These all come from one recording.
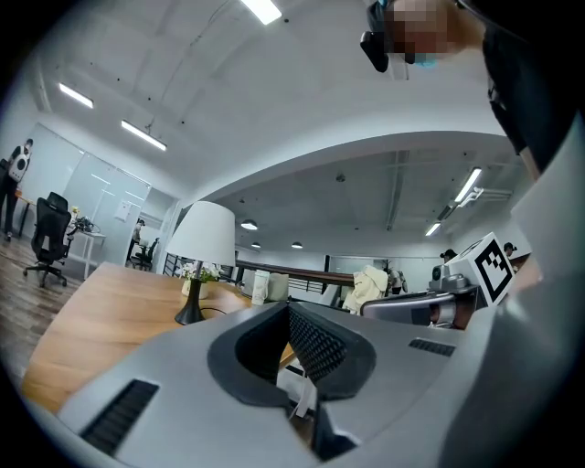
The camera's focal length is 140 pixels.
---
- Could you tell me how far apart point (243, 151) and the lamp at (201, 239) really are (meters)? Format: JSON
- {"estimate_m": 2.6}
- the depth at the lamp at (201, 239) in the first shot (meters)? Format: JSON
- {"estimate_m": 0.3}
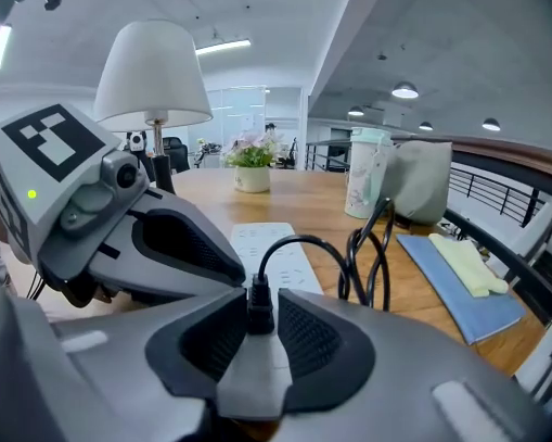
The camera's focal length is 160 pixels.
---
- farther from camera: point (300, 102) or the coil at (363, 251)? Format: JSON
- {"estimate": "point (300, 102)"}
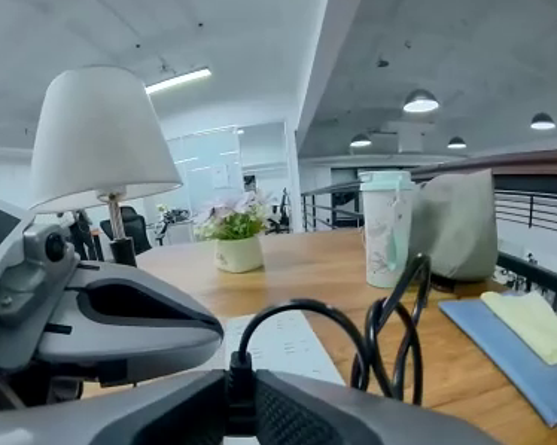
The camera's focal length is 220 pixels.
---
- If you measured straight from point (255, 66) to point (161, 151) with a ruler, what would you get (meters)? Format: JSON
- {"estimate_m": 4.4}
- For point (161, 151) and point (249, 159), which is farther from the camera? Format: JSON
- {"estimate": "point (249, 159)"}
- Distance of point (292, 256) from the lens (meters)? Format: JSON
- {"estimate_m": 0.6}
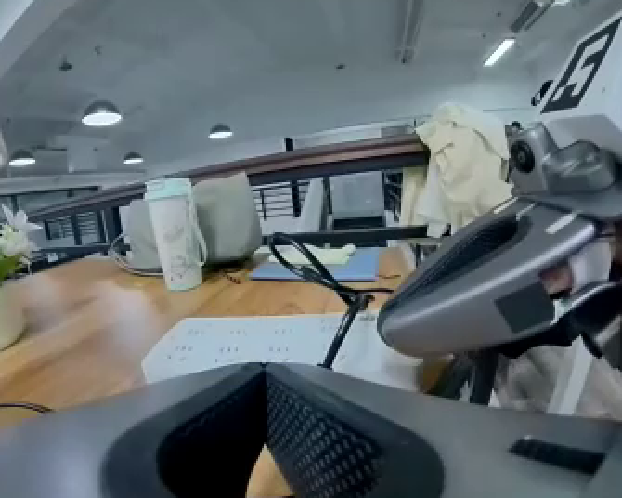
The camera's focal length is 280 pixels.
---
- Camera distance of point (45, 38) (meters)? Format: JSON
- {"estimate_m": 1.9}
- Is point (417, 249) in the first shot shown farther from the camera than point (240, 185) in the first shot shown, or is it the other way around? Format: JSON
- {"estimate": "point (417, 249) in the first shot shown"}
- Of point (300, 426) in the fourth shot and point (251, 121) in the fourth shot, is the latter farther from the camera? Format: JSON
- {"estimate": true}
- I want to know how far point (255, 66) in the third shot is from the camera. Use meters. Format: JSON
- {"estimate_m": 3.7}
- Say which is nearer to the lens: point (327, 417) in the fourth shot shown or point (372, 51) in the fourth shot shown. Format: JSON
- {"estimate": "point (327, 417) in the fourth shot shown"}
